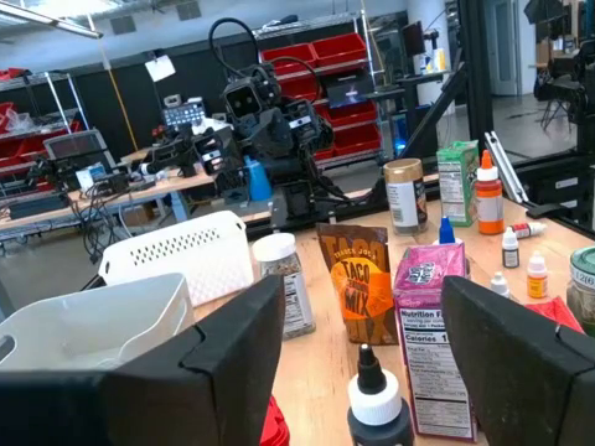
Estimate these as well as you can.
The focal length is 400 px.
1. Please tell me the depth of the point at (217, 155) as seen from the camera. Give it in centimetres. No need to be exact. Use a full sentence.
The point at (217, 155) has a depth from the camera of 61 centimetres.
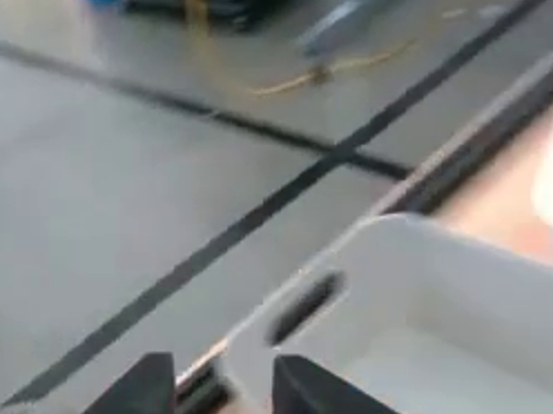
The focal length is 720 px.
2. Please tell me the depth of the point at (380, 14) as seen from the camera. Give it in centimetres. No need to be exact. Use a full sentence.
The point at (380, 14) has a depth from the camera of 291 centimetres.
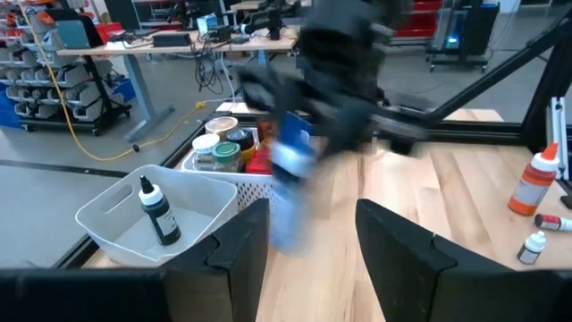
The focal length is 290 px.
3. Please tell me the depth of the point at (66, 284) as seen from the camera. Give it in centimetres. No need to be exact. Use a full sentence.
The point at (66, 284) has a depth from the camera of 3 centimetres.
